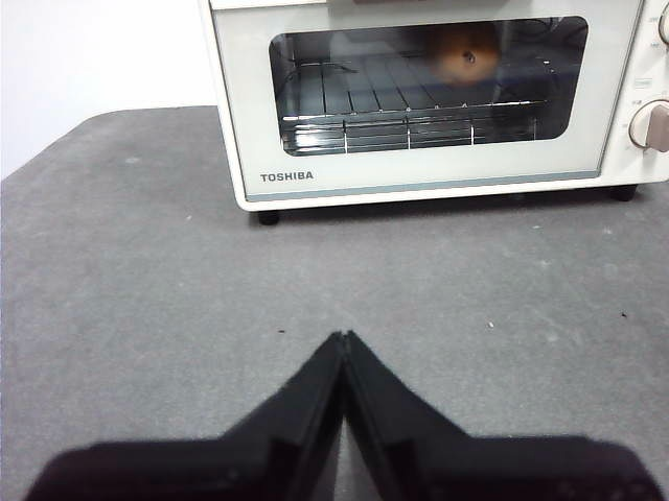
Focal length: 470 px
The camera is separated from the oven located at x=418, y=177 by 15.2 inches.
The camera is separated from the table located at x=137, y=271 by 14.4 inches.
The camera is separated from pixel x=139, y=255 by 15.2 inches.
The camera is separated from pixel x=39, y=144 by 30.1 inches.
